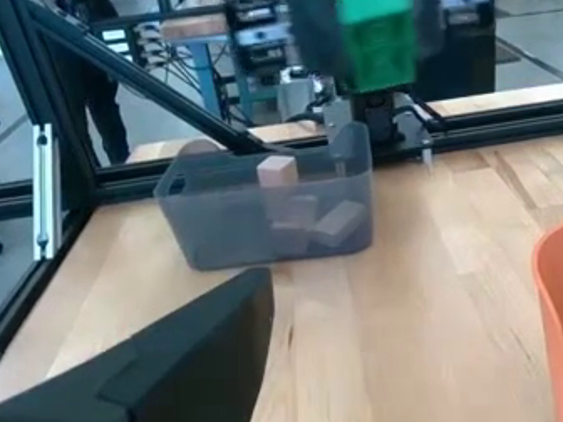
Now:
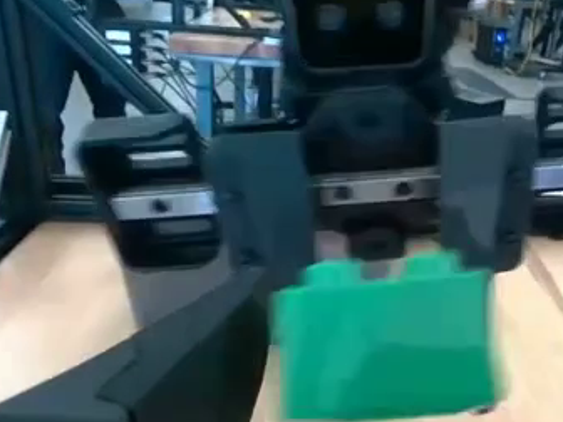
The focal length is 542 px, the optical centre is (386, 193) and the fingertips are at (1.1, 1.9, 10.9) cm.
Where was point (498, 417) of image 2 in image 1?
[465, 278]
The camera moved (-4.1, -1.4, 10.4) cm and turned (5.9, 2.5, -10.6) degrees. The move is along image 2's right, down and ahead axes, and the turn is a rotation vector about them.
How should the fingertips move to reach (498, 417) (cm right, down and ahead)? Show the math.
Match in image 1: (465, 278)
Lens distortion: small
Corrected for the turn = (465, 278) rotated by (-5.9, -2.5, 10.6) degrees = (420, 347)
Disparity in x = 420 - 498 = -78 px
Pixels from centre = 420 - 386 = 34 px
Depth = (focal length * move right - pixels from centre * move ahead) / disparity = (542 * (-4.1) - 34 * 10.4) / (-78) = (-2222.2 - 353.6) / (-78) = -2575.8 / (-78) = 33.0 cm
Right of the camera = (x - centre x) * depth / focal length = (498 - 386) * 33.0 / 542 = 6.8 cm
Down from the camera = (y - centre y) * depth / focal length = (417 - 193) * 33.0 / 542 = 13.6 cm
From the fingertips = (right, down, depth) - fingertips = (6.8, 13.6, 33.0) - (1.1, 1.9, 10.9) = (5.7, 11.7, 22.1) cm
Would the fingertips close on that exact spot? no
